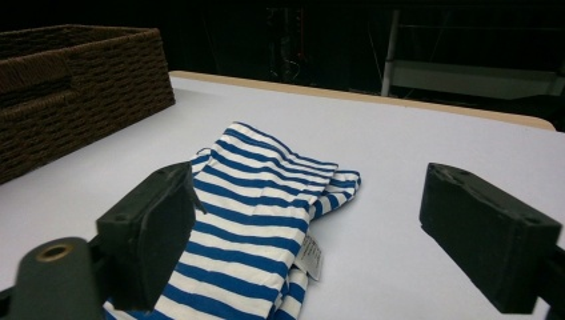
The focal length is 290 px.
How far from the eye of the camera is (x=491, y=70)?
4.799ft

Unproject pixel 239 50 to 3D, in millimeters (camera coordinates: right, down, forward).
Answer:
(-262, -670, 1771)

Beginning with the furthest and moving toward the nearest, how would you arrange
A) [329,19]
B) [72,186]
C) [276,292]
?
[329,19], [72,186], [276,292]

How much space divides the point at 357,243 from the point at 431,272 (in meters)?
0.05

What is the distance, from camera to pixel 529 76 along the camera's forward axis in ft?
4.50

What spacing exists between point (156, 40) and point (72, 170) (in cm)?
22.8

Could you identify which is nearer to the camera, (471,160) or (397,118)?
(471,160)

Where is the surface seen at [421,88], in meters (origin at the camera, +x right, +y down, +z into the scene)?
(0.794, -0.402, 1.638)

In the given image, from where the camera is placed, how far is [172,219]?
0.251ft

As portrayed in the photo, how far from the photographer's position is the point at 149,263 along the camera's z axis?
0.07m

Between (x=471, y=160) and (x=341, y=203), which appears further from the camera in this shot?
(x=471, y=160)

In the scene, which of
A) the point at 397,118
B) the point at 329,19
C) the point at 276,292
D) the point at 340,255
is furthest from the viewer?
the point at 329,19

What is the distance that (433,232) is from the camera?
0.310ft

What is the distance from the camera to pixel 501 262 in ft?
0.22

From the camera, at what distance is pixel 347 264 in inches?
8.34

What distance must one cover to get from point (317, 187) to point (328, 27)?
1.74m

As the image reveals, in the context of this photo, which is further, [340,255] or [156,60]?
[156,60]

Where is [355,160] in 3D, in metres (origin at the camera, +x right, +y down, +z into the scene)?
(0.082, 0.001, 0.326)

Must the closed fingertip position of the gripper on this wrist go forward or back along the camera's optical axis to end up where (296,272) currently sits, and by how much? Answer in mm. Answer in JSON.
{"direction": "forward", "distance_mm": 82}

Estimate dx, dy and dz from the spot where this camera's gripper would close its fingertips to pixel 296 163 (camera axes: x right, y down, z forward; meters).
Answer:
(0.006, -0.003, 0.186)

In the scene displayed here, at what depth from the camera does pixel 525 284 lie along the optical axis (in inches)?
2.60

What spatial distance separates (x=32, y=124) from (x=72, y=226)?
15.9cm

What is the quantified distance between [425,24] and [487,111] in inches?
54.91

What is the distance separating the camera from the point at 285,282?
181 millimetres

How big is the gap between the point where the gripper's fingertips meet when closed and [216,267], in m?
0.12

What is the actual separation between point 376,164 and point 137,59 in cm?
36.7

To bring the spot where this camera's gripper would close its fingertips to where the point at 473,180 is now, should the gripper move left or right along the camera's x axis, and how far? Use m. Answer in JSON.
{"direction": "right", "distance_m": 0.047}
